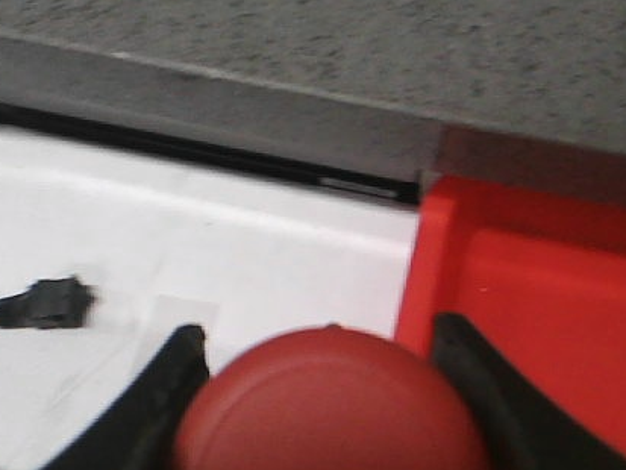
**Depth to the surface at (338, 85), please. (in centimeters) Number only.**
28.5

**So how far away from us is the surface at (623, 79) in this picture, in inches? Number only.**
10.9

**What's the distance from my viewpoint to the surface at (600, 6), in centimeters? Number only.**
29.3

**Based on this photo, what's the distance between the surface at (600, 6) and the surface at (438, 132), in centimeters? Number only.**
8.4

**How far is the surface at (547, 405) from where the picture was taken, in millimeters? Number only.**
87

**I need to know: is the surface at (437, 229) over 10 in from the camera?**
yes

